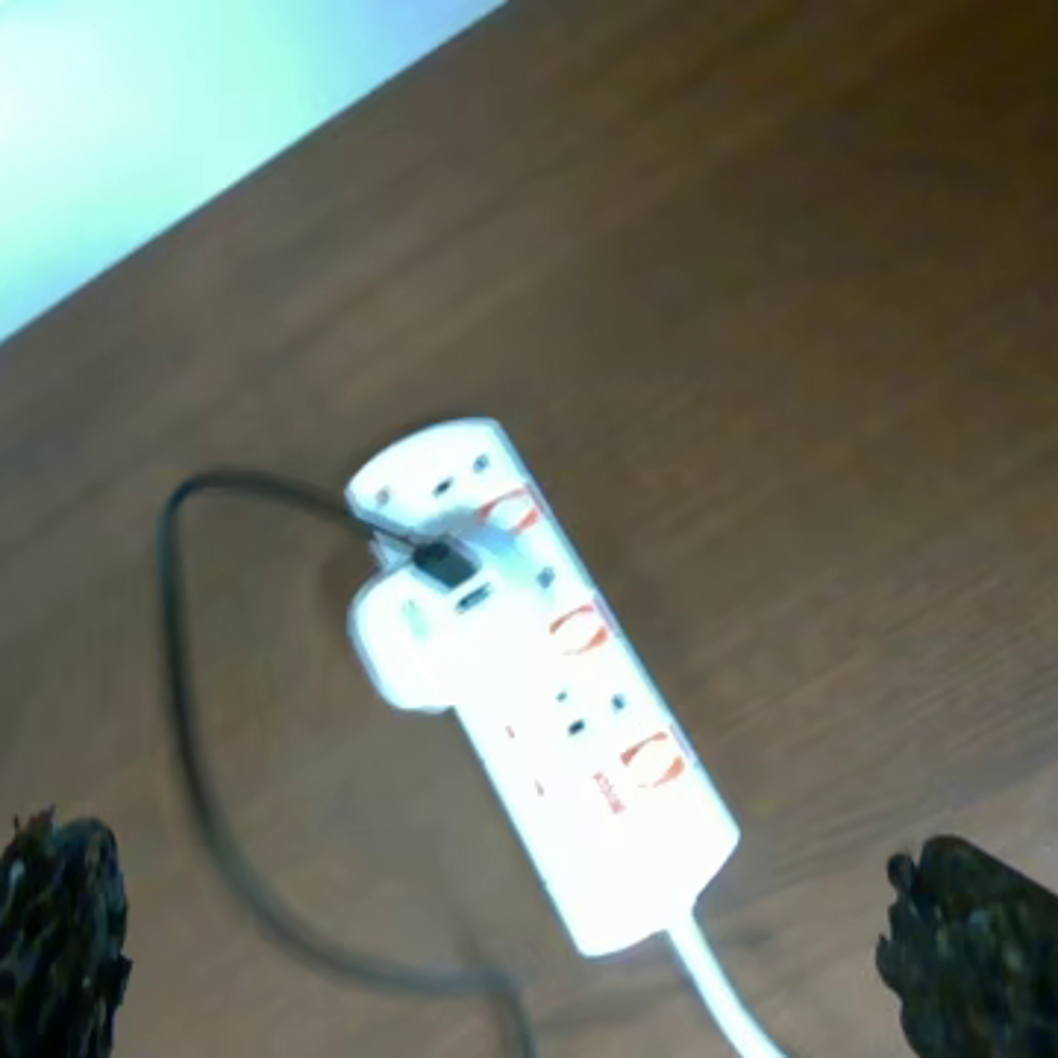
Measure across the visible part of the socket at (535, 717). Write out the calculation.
Real size ≈ 20.9 cm
Endpoints: (378, 457), (662, 927)
Apparent size = √((662 − 378)² + (927 − 457)²) = 549 px
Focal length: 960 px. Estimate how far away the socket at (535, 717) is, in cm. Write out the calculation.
Distance from the camera = focal length × real size ÷ apparent size = 960 × 20.9 ÷ 549 = 36.5 cm
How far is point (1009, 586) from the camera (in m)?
0.349
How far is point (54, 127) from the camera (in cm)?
41.4
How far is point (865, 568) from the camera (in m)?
0.363
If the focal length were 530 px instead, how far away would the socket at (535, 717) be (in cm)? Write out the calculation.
Distance from the camera = focal length × real size ÷ apparent size = 530 × 20.9 ÷ 549 = 20.2 cm
